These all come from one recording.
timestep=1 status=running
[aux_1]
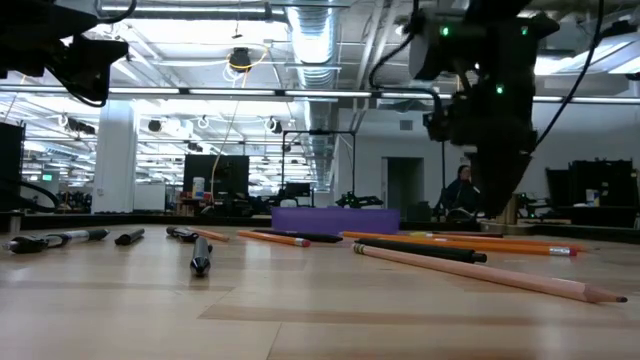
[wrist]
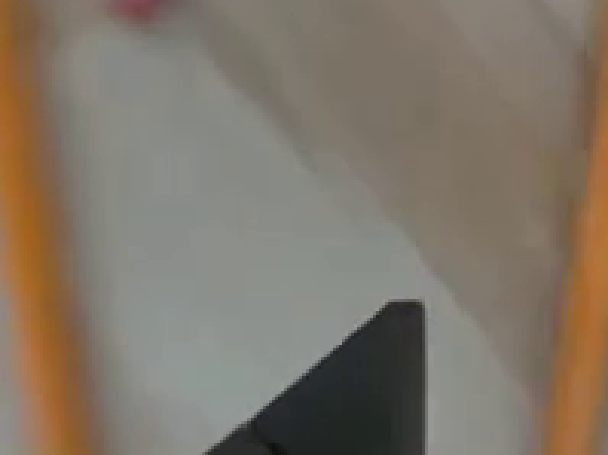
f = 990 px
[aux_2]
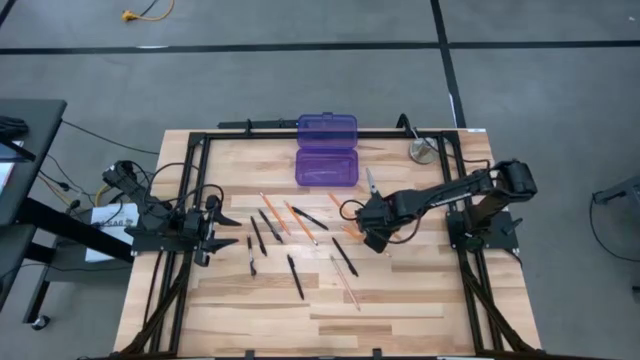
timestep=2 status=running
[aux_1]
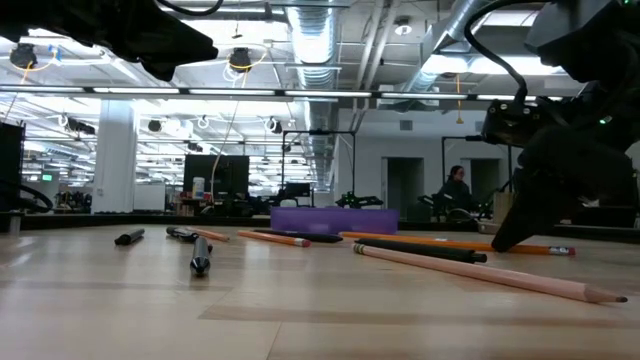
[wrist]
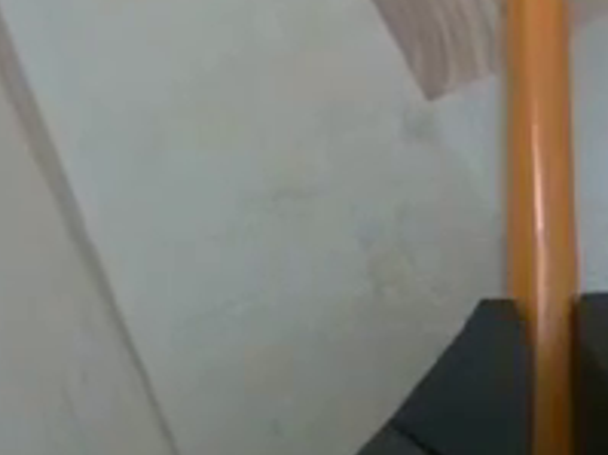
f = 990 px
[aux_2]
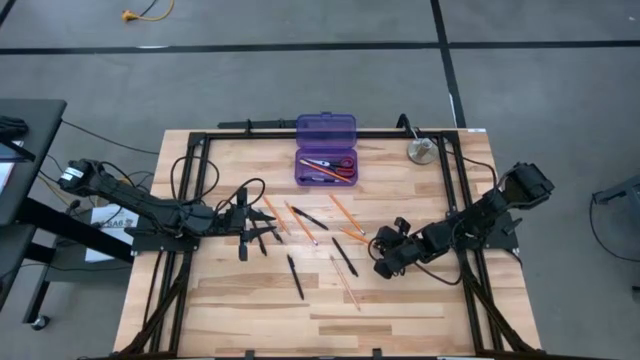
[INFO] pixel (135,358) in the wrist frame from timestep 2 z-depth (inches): 4.5
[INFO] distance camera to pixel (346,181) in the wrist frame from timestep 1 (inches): 5.6
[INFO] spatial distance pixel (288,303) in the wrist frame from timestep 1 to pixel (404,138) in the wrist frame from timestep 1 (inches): 1.2
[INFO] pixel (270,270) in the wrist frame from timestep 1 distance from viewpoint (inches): 5.7
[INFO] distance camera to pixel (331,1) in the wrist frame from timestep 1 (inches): 5.3
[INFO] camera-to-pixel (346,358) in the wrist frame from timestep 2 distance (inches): 4.3
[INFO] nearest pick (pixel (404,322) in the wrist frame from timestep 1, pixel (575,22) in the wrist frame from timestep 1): pixel (404,322) in the wrist frame from timestep 1
